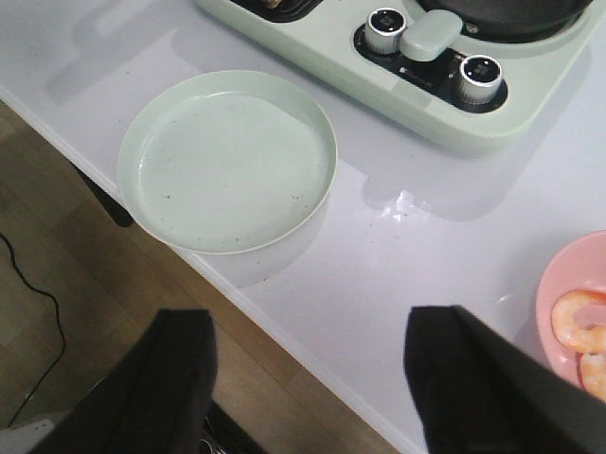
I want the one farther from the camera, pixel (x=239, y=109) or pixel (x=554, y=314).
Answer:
Pixel (x=239, y=109).
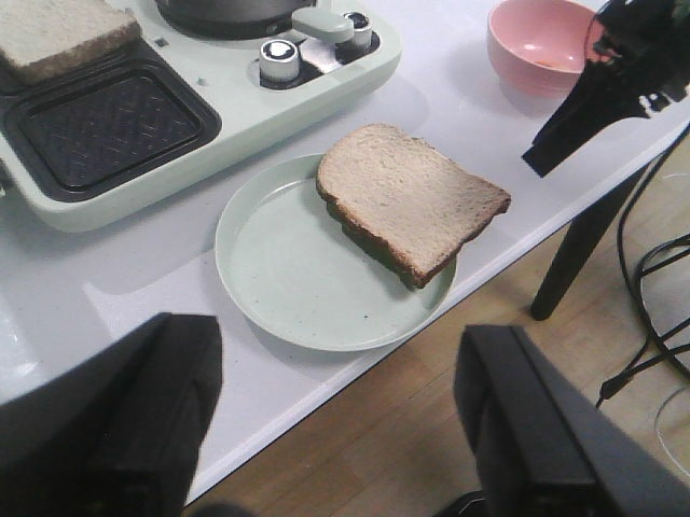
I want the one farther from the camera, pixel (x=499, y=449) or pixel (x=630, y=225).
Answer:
Pixel (x=630, y=225).
